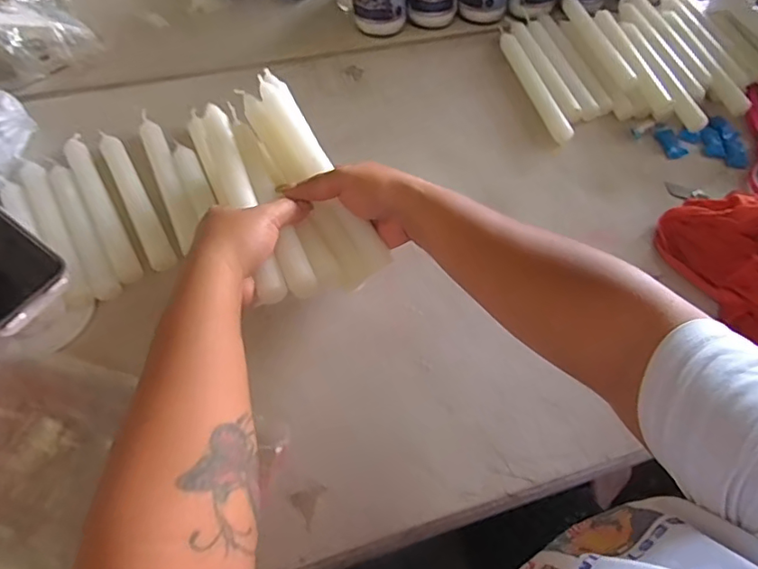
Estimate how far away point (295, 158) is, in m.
0.446
